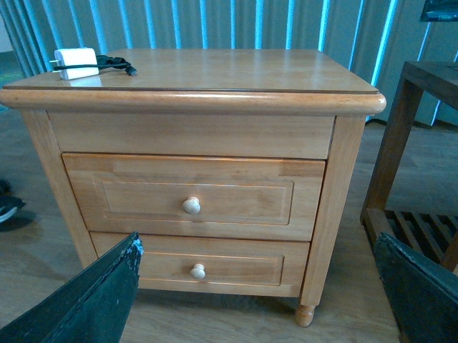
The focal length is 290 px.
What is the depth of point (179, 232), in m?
0.464
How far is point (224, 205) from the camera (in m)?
0.429
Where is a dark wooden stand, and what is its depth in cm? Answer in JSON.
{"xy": [401, 121], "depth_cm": 69.3}
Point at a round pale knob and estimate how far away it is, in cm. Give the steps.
Location: (191, 206)
Endpoints: (191, 196), (191, 214)
Apparent span = 214 - 196 = 18 px
Actual span ~ 2.6 cm
Depth = focal length * actual span / apparent span = 290 * 2.6 / 18 = 41.9 cm
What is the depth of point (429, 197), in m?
1.031
